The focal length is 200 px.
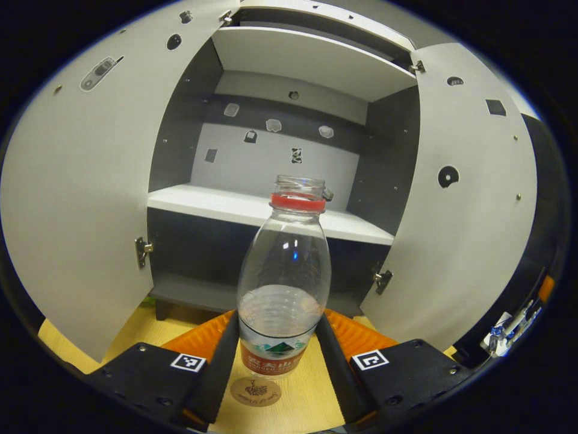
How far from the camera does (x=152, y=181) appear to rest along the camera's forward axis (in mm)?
278

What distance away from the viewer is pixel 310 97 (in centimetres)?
49.6

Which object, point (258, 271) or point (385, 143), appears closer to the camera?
point (258, 271)

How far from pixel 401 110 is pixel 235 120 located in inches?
18.31

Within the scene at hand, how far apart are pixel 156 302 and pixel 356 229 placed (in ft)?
1.51

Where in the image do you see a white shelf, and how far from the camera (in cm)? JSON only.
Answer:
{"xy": [231, 207], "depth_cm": 32.3}

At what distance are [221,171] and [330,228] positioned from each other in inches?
14.57

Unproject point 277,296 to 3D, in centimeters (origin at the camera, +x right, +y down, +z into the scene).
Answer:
(-0.6, 4.9, 9.6)

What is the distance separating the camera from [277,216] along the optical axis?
10.3 cm

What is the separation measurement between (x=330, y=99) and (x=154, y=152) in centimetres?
54.1

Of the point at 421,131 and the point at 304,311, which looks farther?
the point at 421,131

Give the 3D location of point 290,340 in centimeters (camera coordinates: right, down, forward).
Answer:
(0.2, 8.7, 9.7)

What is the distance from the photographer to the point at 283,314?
0.10 metres

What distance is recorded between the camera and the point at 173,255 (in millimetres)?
399

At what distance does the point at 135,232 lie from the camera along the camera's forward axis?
0.22 meters

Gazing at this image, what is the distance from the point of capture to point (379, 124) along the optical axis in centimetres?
46.8

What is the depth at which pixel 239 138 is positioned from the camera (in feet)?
1.64

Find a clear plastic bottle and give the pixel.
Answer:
(284, 266)

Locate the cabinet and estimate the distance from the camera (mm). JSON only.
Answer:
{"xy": [279, 150], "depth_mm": 530}

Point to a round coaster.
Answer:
(255, 392)

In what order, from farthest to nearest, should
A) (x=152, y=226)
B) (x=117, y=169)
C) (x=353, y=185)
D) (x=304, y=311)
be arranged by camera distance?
(x=353, y=185) > (x=152, y=226) > (x=117, y=169) > (x=304, y=311)
